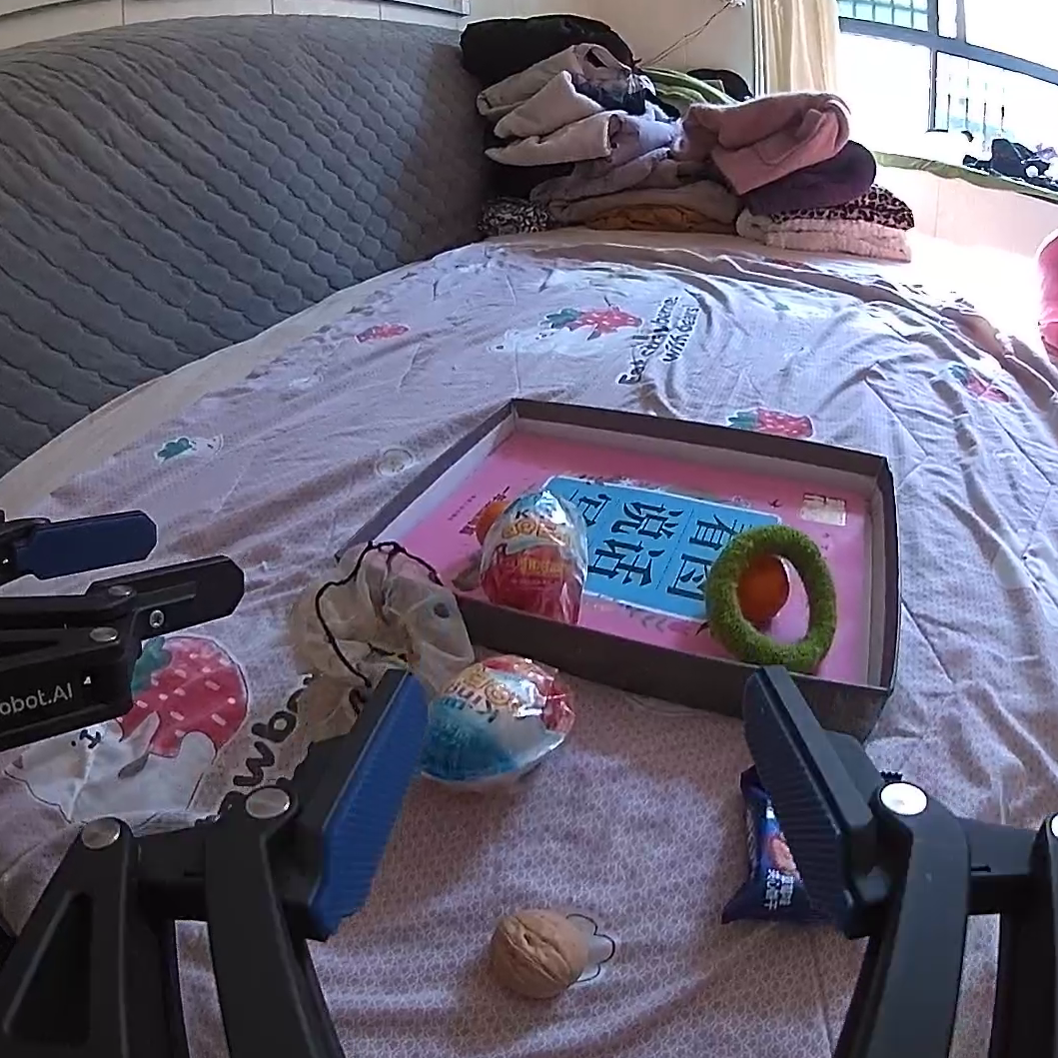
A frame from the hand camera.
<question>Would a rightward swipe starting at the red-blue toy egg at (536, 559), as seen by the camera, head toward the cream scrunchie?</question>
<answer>no</answer>
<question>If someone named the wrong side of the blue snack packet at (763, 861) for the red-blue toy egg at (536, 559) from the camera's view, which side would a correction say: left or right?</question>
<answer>left</answer>
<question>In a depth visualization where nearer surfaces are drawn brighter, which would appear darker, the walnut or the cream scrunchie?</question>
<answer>the cream scrunchie</answer>
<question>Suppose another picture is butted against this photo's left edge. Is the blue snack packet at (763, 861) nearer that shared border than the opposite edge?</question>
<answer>no</answer>
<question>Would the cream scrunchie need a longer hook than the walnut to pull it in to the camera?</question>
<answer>yes</answer>
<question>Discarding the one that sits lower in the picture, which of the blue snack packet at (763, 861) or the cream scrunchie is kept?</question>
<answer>the cream scrunchie</answer>
